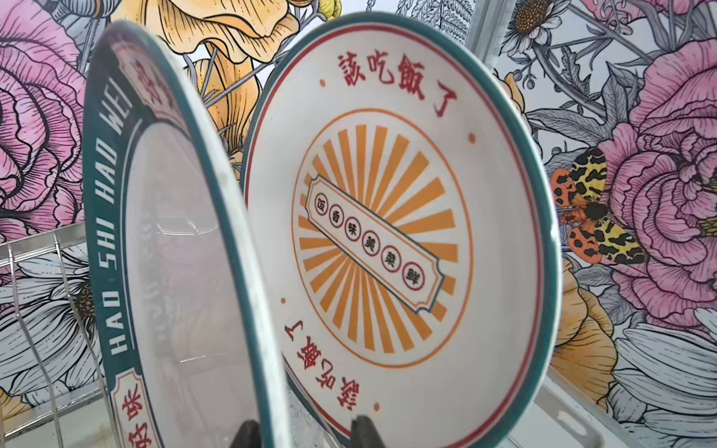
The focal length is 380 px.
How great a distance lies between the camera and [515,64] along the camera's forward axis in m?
0.62

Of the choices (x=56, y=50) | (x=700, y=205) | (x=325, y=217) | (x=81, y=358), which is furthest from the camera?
(x=700, y=205)

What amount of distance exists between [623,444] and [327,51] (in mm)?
626

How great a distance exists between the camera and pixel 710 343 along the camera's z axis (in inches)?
20.84

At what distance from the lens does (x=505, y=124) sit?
0.13 m

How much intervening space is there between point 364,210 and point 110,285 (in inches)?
5.74

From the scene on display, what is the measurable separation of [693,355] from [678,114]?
0.937 ft

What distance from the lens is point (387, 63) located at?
166 millimetres

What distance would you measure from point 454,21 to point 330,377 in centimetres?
54.7

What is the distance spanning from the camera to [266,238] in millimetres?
252

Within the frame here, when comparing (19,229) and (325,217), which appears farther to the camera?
(19,229)

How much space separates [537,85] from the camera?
601 millimetres

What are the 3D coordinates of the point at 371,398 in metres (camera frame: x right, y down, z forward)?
(0.005, 0.086, 0.201)

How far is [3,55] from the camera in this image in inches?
10.74

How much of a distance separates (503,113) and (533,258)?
4.4 centimetres

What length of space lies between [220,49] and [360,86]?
27.4 centimetres

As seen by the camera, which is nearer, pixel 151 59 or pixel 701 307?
pixel 151 59

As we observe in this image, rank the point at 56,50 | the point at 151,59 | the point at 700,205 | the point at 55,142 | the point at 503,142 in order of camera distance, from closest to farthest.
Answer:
1. the point at 151,59
2. the point at 503,142
3. the point at 56,50
4. the point at 55,142
5. the point at 700,205

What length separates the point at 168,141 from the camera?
0.13m

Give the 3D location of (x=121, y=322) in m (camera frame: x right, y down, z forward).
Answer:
(-0.134, 0.052, 0.195)

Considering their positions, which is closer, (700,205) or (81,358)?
(81,358)

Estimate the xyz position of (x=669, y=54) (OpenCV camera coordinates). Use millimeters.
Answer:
(348, -180, 487)

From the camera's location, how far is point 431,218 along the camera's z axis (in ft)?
0.56
